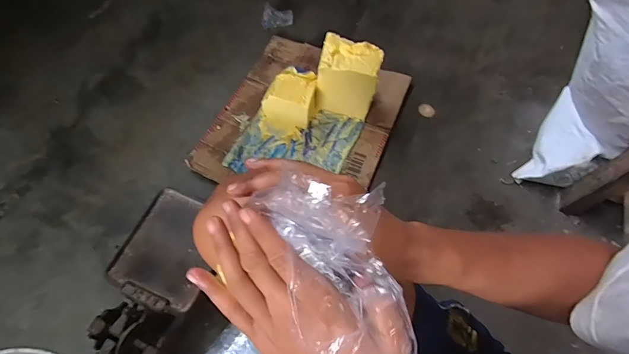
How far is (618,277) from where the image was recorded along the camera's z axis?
0.289m

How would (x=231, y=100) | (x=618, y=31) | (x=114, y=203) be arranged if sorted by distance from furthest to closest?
(x=231, y=100) > (x=114, y=203) > (x=618, y=31)

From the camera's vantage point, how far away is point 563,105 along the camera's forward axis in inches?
33.86

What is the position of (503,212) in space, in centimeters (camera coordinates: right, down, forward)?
(44.5, 8.4, 79.2)

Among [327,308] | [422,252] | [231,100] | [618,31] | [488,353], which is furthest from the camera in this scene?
[231,100]

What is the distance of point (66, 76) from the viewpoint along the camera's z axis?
94.7 cm

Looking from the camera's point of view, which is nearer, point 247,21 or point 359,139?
point 359,139

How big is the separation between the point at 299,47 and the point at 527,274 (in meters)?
0.897

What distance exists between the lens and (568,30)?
3.382 feet

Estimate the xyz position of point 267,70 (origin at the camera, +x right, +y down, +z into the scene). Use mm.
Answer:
(-137, -310, 980)

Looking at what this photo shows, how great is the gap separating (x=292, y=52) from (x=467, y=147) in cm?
57.1

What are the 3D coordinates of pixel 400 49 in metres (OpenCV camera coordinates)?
(0.262, -0.386, 1.022)

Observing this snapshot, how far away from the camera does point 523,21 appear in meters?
1.115

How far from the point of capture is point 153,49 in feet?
3.219

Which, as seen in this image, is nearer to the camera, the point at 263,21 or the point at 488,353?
the point at 488,353

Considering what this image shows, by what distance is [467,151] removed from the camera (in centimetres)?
88.1

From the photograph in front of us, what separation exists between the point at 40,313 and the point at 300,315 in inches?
27.95

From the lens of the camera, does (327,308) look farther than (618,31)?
No

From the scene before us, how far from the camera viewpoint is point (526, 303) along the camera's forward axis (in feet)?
1.058

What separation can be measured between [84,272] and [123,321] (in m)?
0.280

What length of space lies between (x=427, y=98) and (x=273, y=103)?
1.475 feet

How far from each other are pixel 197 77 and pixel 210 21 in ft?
0.851

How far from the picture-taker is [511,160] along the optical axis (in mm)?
866
